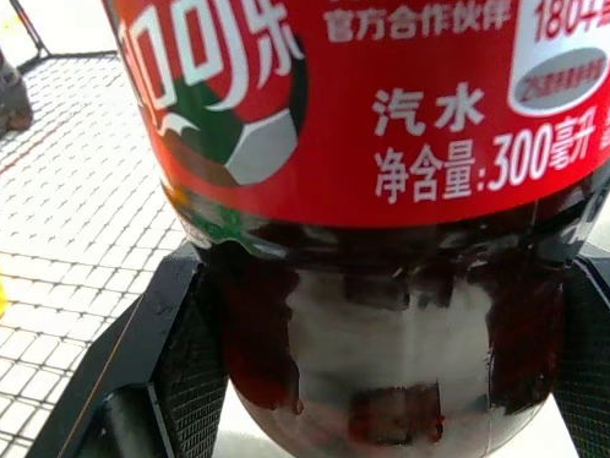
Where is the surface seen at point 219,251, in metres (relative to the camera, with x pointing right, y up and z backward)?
(-0.011, -0.003, -0.062)

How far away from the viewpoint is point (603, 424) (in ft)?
0.221

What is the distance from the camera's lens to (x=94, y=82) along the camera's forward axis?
0.373 meters

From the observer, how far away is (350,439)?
0.236ft

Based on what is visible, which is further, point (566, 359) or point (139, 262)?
point (139, 262)

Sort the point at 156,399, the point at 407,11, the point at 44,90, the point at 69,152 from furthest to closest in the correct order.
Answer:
the point at 44,90
the point at 69,152
the point at 156,399
the point at 407,11

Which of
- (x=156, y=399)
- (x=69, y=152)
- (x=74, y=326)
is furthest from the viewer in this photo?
(x=69, y=152)

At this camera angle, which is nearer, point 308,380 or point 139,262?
point 308,380

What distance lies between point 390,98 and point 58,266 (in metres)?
0.222

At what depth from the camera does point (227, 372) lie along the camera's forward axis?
0.280ft

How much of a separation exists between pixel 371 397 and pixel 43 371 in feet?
0.542

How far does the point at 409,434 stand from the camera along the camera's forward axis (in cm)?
7.0

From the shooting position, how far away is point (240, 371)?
0.078m

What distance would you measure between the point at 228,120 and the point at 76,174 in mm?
263

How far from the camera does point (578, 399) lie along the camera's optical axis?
0.242ft

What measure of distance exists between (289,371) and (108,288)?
0.166m

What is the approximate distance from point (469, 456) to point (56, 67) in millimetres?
438

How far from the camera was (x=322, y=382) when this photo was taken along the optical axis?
6.8 centimetres

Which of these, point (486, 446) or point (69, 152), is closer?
point (486, 446)

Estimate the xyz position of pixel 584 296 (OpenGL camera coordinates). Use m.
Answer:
(0.042, -0.010, -0.070)

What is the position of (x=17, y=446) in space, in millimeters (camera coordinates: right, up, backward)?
(-95, -72, -169)

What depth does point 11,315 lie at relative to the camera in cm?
21.2

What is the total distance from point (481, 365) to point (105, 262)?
197 mm
